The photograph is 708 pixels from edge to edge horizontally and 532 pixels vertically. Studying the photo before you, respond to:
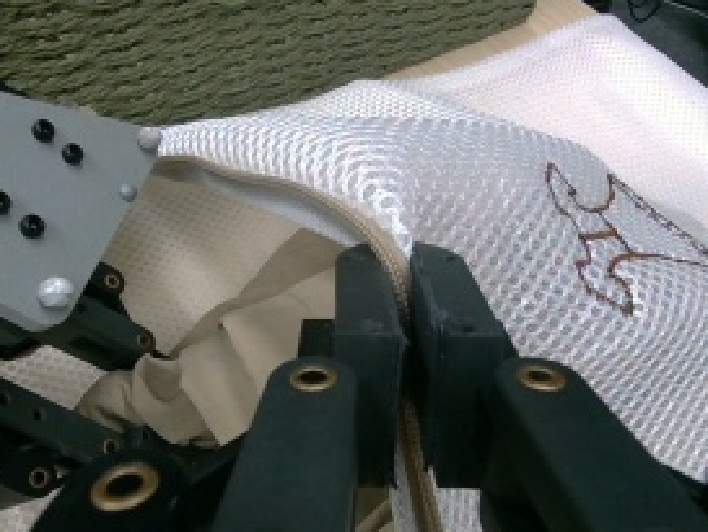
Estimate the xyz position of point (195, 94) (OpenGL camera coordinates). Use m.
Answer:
(-0.078, 0.084, -0.274)

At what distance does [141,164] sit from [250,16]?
15.9 cm

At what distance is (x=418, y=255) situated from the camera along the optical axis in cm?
10.4

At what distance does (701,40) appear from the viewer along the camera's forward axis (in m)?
1.568

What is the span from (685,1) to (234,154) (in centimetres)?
196.0

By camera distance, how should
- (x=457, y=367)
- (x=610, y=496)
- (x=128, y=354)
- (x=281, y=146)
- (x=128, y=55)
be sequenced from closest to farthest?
(x=610, y=496), (x=457, y=367), (x=281, y=146), (x=128, y=354), (x=128, y=55)

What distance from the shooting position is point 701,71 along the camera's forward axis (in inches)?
58.77

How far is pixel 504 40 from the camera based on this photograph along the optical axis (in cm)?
39.4

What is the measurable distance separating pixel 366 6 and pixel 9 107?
236mm

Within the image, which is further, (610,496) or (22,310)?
(22,310)

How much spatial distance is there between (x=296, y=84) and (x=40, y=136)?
221 mm

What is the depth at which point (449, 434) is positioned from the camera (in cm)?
7.9

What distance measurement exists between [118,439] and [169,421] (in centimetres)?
1.5

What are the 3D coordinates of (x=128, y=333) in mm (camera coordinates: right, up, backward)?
(-71, -21, -176)

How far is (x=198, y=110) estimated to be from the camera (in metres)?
0.283

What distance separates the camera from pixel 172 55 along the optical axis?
25.0cm

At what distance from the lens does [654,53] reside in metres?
0.386

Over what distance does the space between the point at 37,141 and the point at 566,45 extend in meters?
0.358

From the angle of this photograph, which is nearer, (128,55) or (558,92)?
(128,55)

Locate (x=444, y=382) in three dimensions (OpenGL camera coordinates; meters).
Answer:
(0.012, -0.016, -0.077)

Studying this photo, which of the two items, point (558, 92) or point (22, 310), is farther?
point (558, 92)

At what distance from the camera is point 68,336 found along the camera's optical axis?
170 millimetres

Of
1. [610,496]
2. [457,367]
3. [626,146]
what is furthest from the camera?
[626,146]
